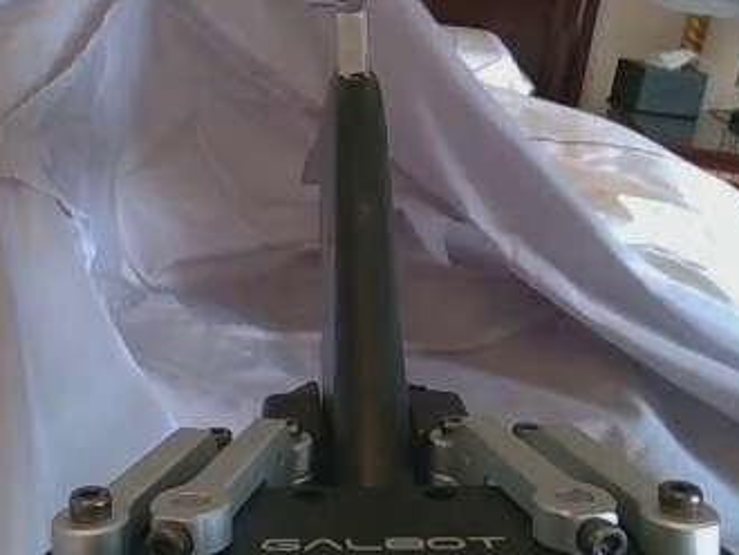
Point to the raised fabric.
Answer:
(151, 41)

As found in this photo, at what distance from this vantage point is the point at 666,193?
0.807 meters

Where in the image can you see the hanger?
(366,267)

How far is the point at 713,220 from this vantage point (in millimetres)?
794

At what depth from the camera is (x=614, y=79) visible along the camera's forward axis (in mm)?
1674

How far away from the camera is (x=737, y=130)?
151.7cm
